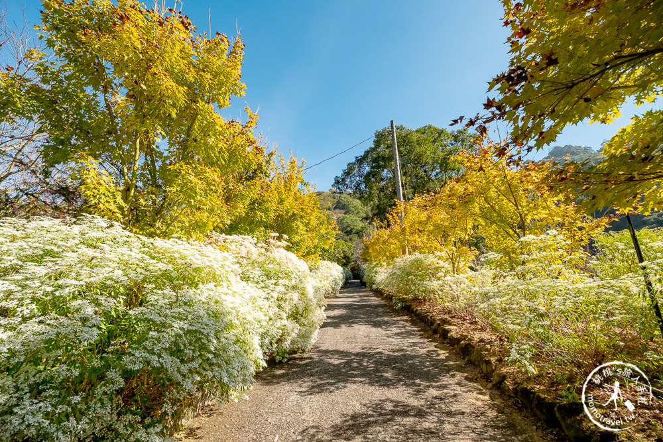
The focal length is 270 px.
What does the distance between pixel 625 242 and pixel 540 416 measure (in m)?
3.27

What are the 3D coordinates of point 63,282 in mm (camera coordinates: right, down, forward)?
(-1918, 441, 1953)

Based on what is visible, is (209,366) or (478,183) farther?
(478,183)

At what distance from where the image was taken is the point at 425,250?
451 inches

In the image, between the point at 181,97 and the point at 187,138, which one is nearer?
the point at 181,97

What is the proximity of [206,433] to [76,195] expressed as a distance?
515cm

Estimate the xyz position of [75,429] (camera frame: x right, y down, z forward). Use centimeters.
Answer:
(-158, 129, 169)

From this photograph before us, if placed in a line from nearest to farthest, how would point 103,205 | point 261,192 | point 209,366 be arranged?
point 209,366, point 103,205, point 261,192

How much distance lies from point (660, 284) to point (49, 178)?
9553 millimetres

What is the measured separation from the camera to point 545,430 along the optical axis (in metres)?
2.59

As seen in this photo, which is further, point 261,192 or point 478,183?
point 261,192

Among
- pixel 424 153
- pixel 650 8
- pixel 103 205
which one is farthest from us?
pixel 424 153

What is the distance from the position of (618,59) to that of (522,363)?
291 centimetres

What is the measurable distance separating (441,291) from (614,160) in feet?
18.6

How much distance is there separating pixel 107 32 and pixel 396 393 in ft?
22.2

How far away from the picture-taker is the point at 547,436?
2510mm

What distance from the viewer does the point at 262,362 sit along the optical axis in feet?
9.59

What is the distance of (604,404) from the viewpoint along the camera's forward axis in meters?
2.34

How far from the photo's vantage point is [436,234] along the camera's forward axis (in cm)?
923

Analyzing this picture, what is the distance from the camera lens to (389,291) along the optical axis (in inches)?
567

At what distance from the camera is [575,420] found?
236 cm

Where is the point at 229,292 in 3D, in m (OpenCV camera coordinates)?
(-1.13, 0.79, 3.01)

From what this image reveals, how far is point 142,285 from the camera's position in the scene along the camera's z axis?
267 centimetres
